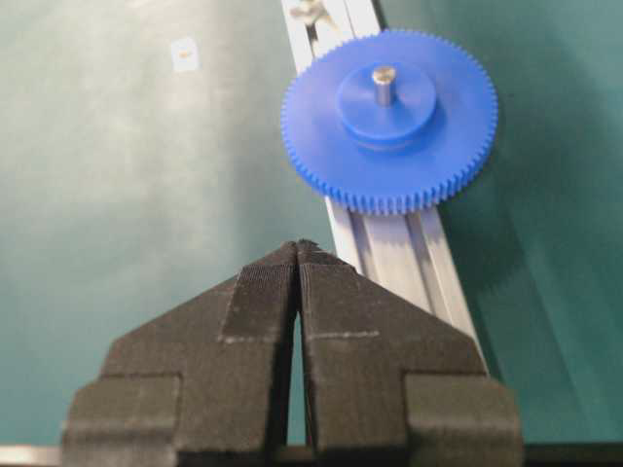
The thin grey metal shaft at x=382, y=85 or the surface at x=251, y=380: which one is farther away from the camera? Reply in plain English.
Checking the thin grey metal shaft at x=382, y=85 against the surface at x=251, y=380, the farther from the camera turns out to be the thin grey metal shaft at x=382, y=85.
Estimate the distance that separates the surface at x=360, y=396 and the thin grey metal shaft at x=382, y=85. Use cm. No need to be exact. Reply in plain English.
The surface at x=360, y=396 and the thin grey metal shaft at x=382, y=85 are 26 cm apart.
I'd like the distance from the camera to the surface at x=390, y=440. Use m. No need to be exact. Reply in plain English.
In this image, the depth of the surface at x=390, y=440 is roughly 0.08 m.
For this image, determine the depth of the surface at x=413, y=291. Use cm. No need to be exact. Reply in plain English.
The surface at x=413, y=291 sits 33 cm from the camera.
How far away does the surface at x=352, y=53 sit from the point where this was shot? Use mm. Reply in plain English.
Relative to the camera, the surface at x=352, y=53 sits at a depth of 363 mm.
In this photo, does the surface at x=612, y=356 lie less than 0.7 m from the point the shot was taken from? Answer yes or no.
Yes
